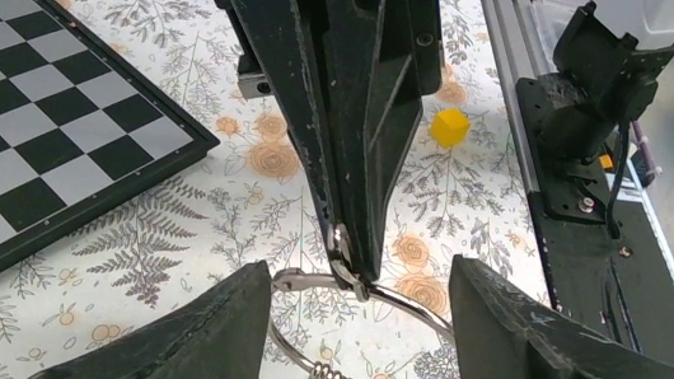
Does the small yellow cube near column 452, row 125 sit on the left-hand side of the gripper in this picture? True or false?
false
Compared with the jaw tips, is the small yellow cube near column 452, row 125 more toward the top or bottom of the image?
top
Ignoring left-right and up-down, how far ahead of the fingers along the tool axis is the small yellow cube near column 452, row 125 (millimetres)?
307
